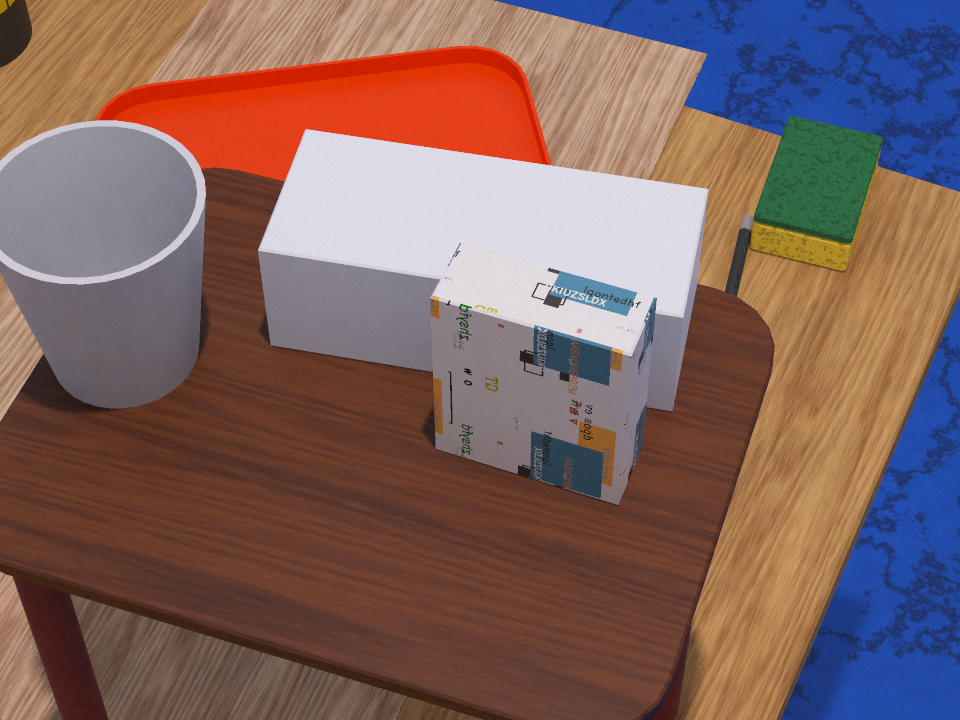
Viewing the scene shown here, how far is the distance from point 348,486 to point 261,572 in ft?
0.151

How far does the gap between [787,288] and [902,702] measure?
85.4 cm

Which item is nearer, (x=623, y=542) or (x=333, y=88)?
(x=623, y=542)

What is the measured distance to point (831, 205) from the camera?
1.140 meters

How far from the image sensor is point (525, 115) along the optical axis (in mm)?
1228

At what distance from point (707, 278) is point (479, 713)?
1.805ft

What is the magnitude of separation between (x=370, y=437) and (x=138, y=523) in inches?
3.48

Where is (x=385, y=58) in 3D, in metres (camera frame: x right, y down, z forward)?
(-0.061, -0.193, 1.245)

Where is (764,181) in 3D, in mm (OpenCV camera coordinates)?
(175, -110, 1196)

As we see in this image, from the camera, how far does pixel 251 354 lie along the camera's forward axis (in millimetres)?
730

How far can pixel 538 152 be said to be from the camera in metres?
1.206

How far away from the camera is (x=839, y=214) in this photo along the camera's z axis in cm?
113.5

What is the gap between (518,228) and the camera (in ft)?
2.286

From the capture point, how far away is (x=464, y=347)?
0.650 metres

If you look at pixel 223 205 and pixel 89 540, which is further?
pixel 223 205

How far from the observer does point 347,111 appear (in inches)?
48.45
